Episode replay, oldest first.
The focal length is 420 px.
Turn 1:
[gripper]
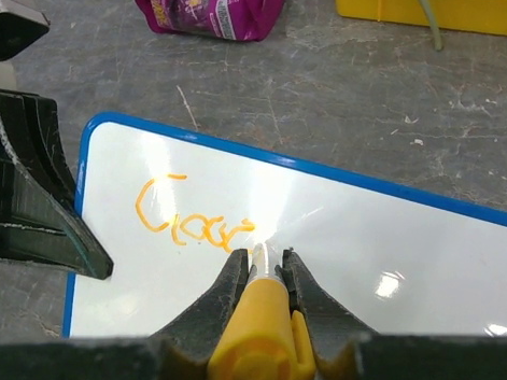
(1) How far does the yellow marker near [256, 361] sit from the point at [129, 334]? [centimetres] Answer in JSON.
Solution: {"value_cm": 22.0}
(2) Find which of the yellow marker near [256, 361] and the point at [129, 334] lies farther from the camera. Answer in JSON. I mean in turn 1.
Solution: {"value": "point at [129, 334]"}
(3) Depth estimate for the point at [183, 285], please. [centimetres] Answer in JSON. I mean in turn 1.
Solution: {"value_cm": 24.9}
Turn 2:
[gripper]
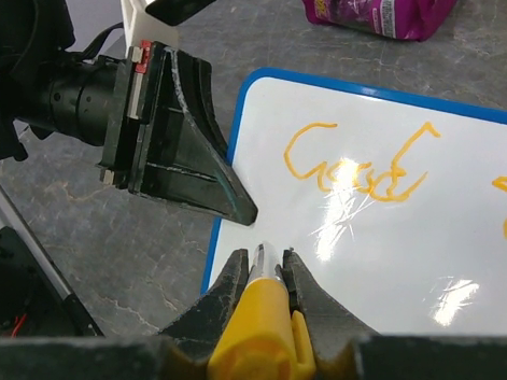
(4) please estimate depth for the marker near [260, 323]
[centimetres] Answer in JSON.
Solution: {"value_cm": 7.3}
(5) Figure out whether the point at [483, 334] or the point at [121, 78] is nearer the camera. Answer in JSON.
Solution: {"value": "point at [483, 334]"}
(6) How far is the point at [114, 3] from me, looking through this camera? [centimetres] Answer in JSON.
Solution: {"value_cm": 66.3}
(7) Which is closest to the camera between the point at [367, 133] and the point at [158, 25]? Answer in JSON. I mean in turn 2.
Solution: {"value": "point at [367, 133]"}
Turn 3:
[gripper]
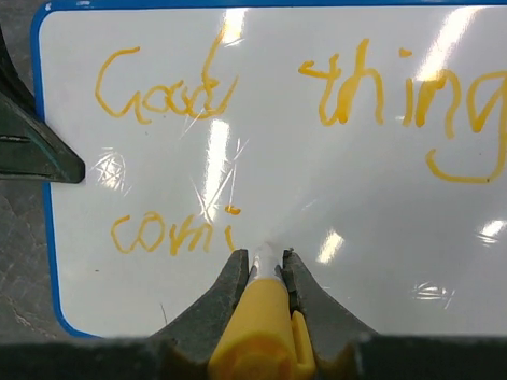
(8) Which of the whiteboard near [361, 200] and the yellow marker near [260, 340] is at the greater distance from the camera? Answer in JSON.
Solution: {"value": "whiteboard"}
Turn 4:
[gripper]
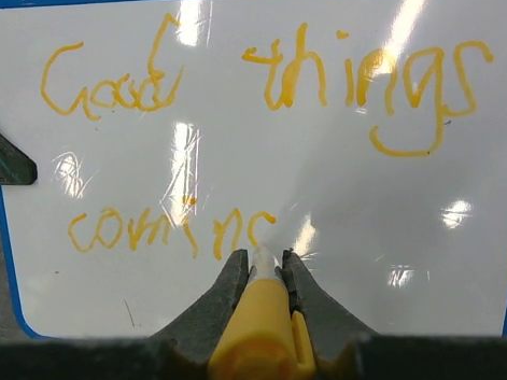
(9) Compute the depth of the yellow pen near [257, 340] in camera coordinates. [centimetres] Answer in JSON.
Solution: {"value_cm": 6.7}
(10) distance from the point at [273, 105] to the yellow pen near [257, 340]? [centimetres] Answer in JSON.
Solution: {"value_cm": 14.9}
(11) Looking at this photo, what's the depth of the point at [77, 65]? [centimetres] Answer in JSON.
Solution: {"value_cm": 23.1}
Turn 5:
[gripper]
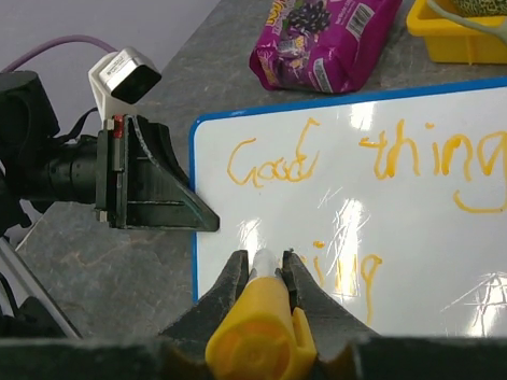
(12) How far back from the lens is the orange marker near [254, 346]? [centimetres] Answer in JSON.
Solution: {"value_cm": 6.7}
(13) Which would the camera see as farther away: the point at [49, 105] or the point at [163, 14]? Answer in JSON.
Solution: {"value": "point at [163, 14]"}
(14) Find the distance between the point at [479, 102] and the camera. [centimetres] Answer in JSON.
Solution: {"value_cm": 23.9}
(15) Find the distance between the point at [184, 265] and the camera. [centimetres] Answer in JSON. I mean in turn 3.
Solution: {"value_cm": 24.4}
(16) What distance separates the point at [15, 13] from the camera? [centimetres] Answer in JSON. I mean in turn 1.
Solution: {"value_cm": 23.7}
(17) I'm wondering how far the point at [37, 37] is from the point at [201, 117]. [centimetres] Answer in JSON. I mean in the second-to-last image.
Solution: {"value_cm": 10.4}
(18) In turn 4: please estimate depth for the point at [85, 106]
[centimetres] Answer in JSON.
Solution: {"value_cm": 23.5}
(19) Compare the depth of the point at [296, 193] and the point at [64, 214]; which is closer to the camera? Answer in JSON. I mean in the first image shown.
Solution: {"value": "point at [296, 193]"}
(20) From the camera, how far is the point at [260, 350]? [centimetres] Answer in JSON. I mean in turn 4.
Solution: {"value_cm": 6.5}
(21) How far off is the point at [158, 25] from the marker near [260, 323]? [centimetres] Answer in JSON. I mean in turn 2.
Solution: {"value_cm": 25.3}
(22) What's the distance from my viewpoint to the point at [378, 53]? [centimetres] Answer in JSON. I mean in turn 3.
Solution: {"value_cm": 18.1}
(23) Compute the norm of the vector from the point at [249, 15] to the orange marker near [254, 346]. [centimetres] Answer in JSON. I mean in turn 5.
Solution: {"value_cm": 72.8}
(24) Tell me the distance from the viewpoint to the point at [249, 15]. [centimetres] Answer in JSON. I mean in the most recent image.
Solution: {"value_cm": 72.2}
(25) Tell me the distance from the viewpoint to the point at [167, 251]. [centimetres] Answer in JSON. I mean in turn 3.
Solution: {"value_cm": 24.7}
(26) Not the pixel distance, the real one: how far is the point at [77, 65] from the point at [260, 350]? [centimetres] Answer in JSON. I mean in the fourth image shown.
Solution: {"value_cm": 21.1}
